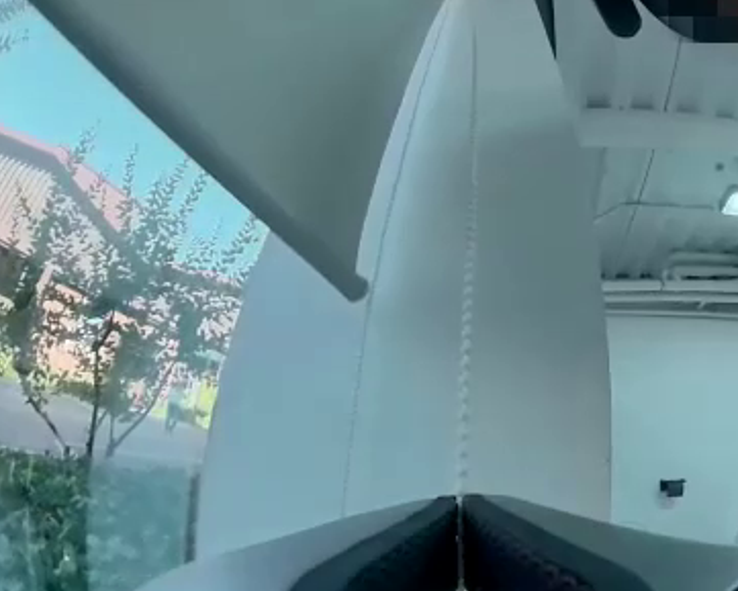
<question>Kindly provide the distance between point (659, 135) and point (712, 350). In m, please.</question>
<answer>1.938</answer>
<question>nearer the camera? point (706, 530) or point (548, 144)</question>
<answer>point (548, 144)</answer>
<question>Which is the closer of the two, point (659, 135) or point (632, 434)?</question>
<answer>point (659, 135)</answer>
<question>Depth estimate for point (696, 256), please. In m, please.</question>
<answer>1.538</answer>
<question>Guess how far point (503, 483) is from the lens. In m, please.</question>
<answer>0.165</answer>
<question>Could you tell me how far apart point (696, 256) and point (548, 144) really are (m)?</question>
<answer>2.588</answer>
<question>How far is point (632, 434) away from point (503, 483) (m)?</question>
<answer>2.482</answer>
